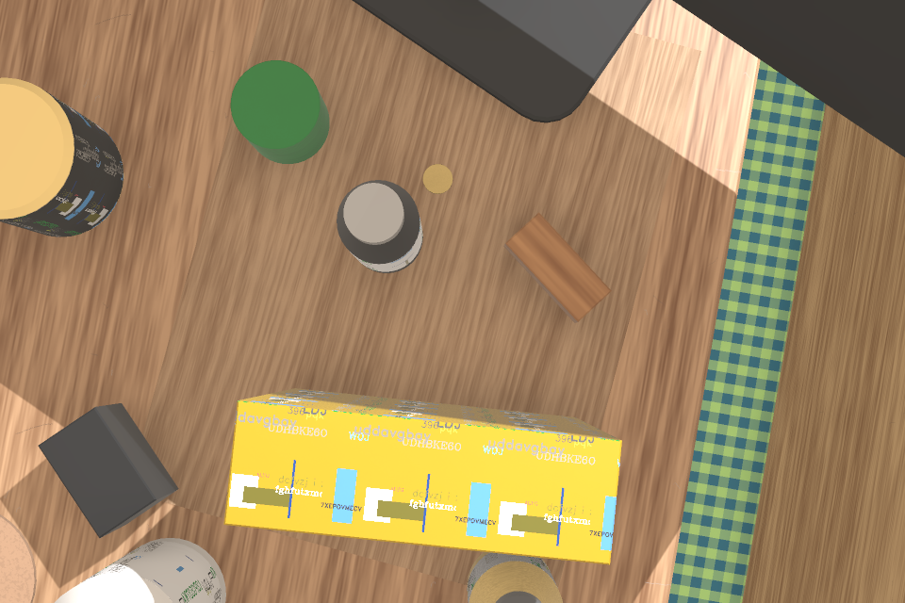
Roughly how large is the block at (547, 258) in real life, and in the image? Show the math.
Physical size ≈ 6.2 cm
Edges: (521, 229), (593, 307)
Size in pixels = sqrt((593 - 521)^2 + (307 - 229)^2) = 106 px
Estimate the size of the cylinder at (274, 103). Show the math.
Physical size ≈ 6.4 cm
Edges: (255, 65), (303, 160)
Size in pixels = sqrt((303 - 255)^2 + (160 - 65)^2) = 106 px
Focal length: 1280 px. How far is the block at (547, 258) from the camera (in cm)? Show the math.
Distance = focal length * physical size / size in pixels = 1280 * 6.2 / 106 = 74.9 cm
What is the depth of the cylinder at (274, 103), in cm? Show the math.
Distance = focal length * physical size / size in pixels = 1280 * 6.4 / 106 = 77.3 cm
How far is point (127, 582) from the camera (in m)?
0.621
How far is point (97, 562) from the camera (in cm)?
76.1
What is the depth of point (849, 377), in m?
1.360
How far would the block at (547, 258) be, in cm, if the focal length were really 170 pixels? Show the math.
Distance = focal length * physical size / size in pixels = 170 * 6.2 / 106 = 9.9 cm
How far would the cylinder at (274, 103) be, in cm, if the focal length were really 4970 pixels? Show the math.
Distance = focal length * physical size / size in pixels = 4970 * 6.4 / 106 = 300.1 cm
